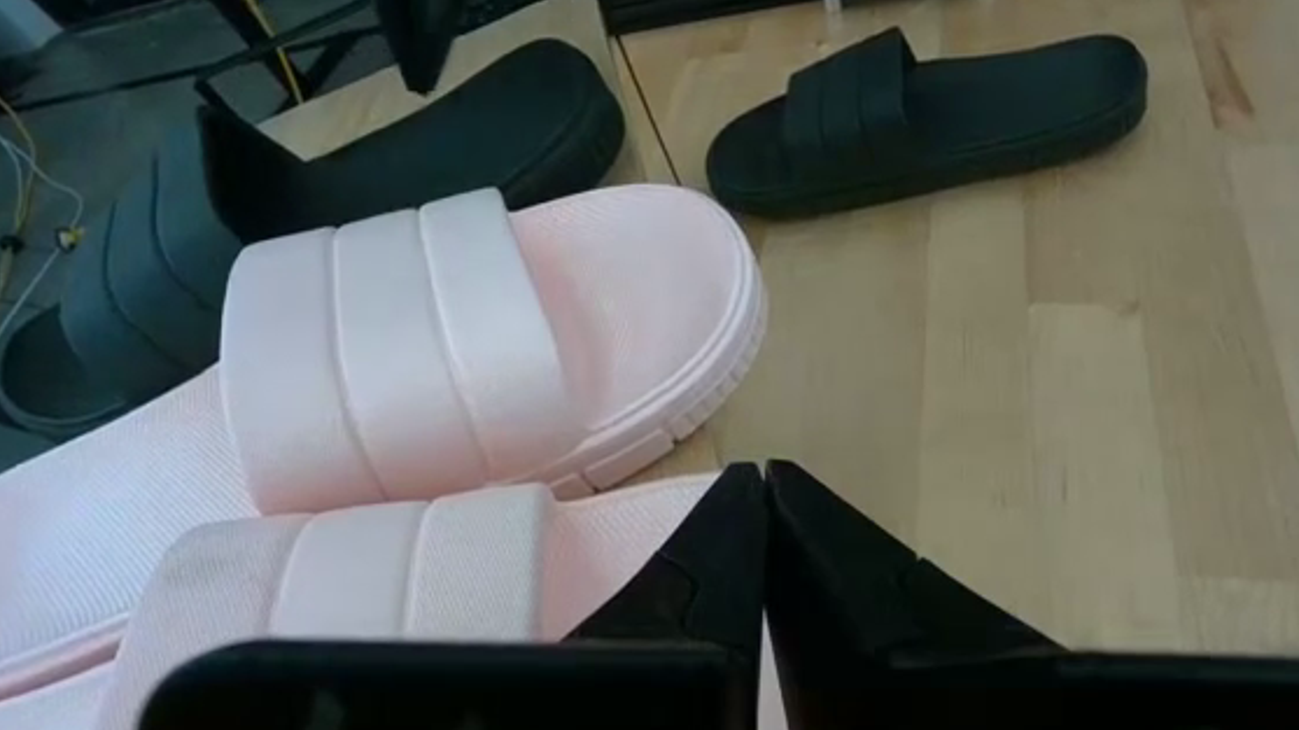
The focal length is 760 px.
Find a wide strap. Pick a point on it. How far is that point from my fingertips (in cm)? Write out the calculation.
Where the fingertips would meet: pixel (765, 501), depth ≈ 11.0 cm
Wide strap: pixel (395, 385), depth ≈ 16.7 cm
Forward = object depth − fingertip depth = 16.7 − 11.0 = 5.7 cm
Right of the fingertips ≈ -7.7 cm
Down from the fingertips ≈ -1.5 cm
Straight-line distance = √(forward² + right² + down²) = √(5.7² + (-7.7)² + (-1.5)²) = 9.7 cm
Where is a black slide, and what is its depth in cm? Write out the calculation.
Pixel: (892, 127)
Opposite edges: (711, 154), (1143, 59)
Apparent size = √((1143 − 711)² + (154 − 59)²) = 442 px
True size ≈ 23.4 cm
Depth = focal length × true size ÷ apparent size = 760 × 23.4 ÷ 442 = 40.2 cm
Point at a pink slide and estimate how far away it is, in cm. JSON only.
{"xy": [472, 346], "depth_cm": 16.8}
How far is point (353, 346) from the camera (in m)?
0.17
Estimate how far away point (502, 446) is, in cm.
17.0
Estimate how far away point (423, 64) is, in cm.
30.2
